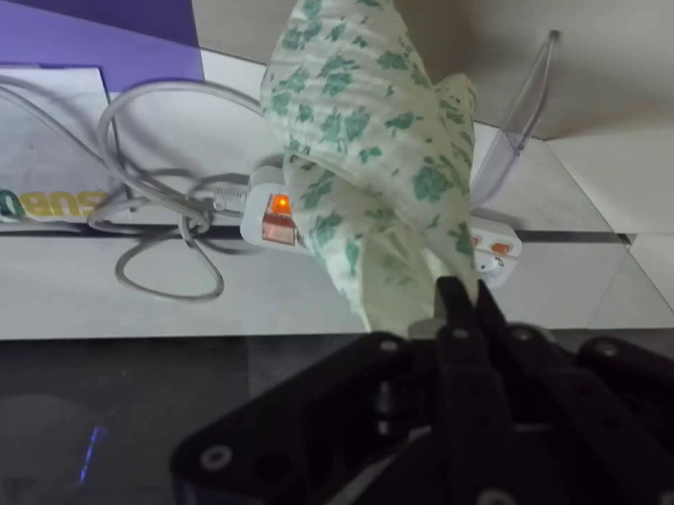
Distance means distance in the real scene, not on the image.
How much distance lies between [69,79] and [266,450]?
0.47m

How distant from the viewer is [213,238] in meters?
0.58

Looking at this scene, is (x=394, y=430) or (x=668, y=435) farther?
(x=394, y=430)

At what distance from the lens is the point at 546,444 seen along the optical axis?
0.09m

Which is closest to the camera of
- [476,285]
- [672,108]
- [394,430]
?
[394,430]

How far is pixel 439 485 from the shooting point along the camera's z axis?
8.1cm

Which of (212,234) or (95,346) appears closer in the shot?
(212,234)

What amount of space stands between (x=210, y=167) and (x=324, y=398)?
45.8 centimetres

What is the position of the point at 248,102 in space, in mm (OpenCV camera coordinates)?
(-82, -140, 484)

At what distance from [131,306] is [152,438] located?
15.6 centimetres

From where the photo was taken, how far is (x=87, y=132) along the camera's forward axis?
0.49 m

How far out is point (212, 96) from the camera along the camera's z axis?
481 mm

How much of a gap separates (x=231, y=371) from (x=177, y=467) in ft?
2.05

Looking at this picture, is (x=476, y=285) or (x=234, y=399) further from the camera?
(x=234, y=399)

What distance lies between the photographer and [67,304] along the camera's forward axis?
0.63 meters

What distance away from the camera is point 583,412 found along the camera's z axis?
89mm

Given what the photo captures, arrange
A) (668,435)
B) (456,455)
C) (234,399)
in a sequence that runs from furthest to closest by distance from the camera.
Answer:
(234,399)
(668,435)
(456,455)

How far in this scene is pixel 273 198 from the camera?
0.50m

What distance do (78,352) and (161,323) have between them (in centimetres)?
12.4

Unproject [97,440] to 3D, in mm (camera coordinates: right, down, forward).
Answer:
(-269, 212, 599)

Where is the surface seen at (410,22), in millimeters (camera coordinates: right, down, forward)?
(66, -205, 456)

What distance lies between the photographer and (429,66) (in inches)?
18.94
